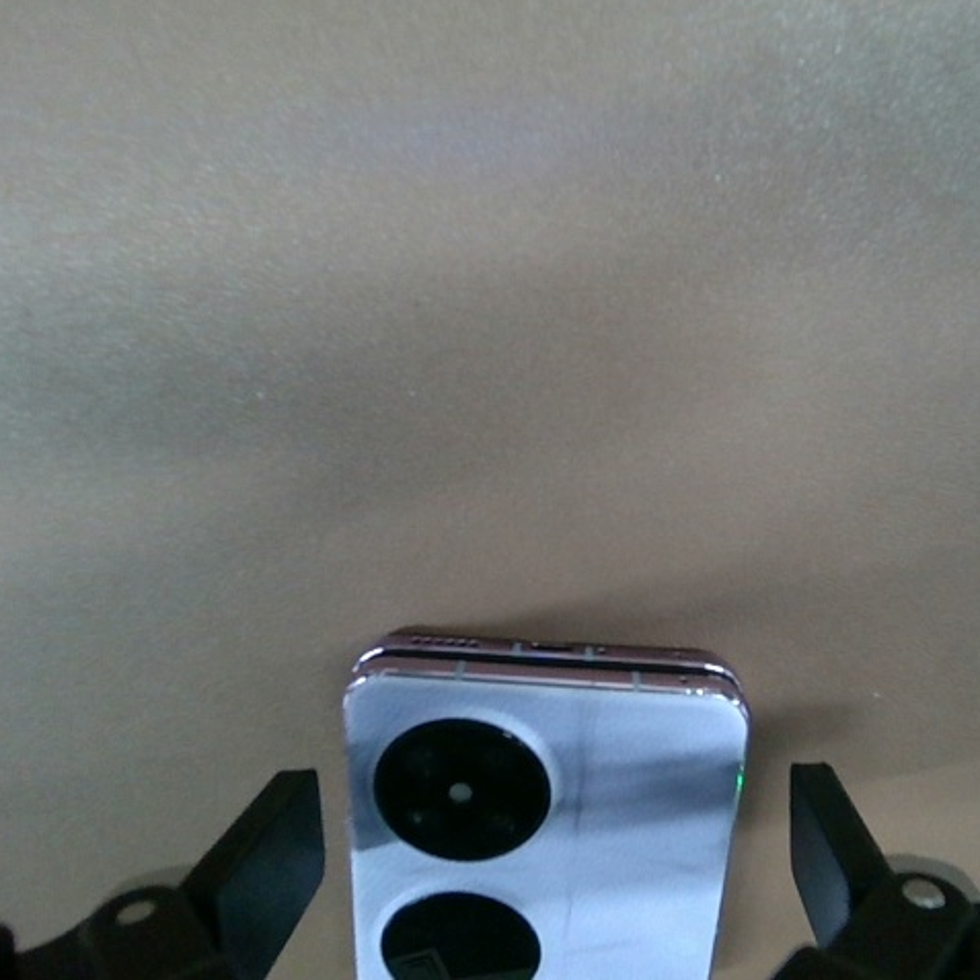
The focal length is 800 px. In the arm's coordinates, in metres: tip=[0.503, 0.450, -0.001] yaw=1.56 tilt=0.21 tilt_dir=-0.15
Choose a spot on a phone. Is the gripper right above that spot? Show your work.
Phone: pixel (547, 816)
Spot straight below the gripper: (556, 779)
Error right in the image: about 0.000 m
Error up in the image: about 0.005 m (as if seen from straight overhead; perspective puts the point's pixel below the landing spot)
Image right, in the arm's axes = (cos(yaw), sin(yaw)) = (cos(1.56), sin(1.56)) = (0.011, 1.000)
Image up, in the arm's axes = (-sin(yaw), cos(yaw)) = (-1.000, 0.011)
Move = error right * image right + error up * image up = 0.000 * (0.011, 1.000) + 0.005 * (-1.000, 0.011) = (-0.005, 0.000) m
Target = tip + move = (0.503, 0.450) + (-0.005, 0.000) = (0.498, 0.450) m
Distance to move = sqrt((-0.005)^2 + 0.000^2) = 0.005 m
Lined up (within 0.02 m)? 0.005 < 0.02, so yes
